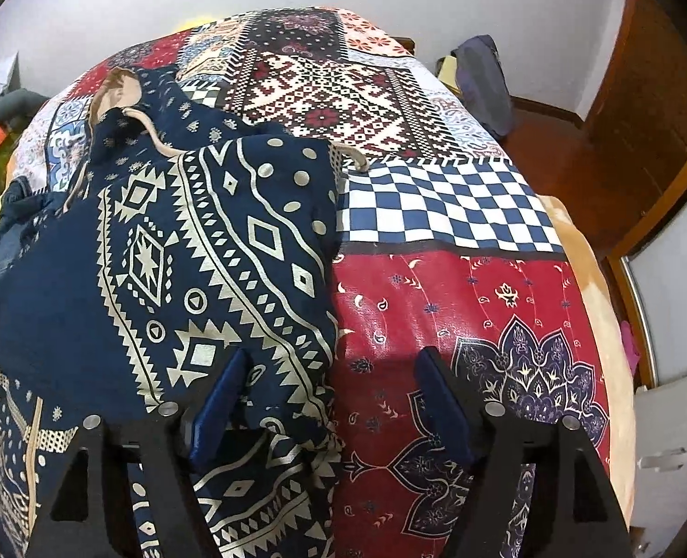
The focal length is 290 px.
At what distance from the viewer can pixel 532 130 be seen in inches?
42.46

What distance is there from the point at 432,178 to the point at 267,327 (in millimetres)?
159

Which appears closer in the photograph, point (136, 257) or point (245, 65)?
point (136, 257)

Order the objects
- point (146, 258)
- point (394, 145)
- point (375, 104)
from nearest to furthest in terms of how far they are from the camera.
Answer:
point (146, 258)
point (394, 145)
point (375, 104)

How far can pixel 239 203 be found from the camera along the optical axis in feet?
0.413

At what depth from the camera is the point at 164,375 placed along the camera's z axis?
0.105 metres

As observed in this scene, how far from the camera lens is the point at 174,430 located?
2.37 inches

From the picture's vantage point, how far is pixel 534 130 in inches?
42.66

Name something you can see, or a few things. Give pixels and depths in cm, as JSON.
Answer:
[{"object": "grey bag", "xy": [480, 80], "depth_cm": 85.7}, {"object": "patchwork bedspread", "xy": [453, 298], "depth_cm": 13.2}]

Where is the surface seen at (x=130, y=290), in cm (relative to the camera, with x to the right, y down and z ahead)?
(-10.6, 0.6, 11.3)

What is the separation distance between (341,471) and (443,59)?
1.406 metres

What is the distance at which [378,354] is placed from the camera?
122 millimetres

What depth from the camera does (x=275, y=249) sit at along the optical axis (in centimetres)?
11.9

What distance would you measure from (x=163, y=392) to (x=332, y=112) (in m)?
0.287

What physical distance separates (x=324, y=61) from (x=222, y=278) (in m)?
0.339

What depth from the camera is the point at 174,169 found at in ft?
0.415

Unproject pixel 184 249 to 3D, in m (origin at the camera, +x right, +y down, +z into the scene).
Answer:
(-0.073, -0.014, 0.116)

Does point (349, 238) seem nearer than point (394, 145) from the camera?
Yes
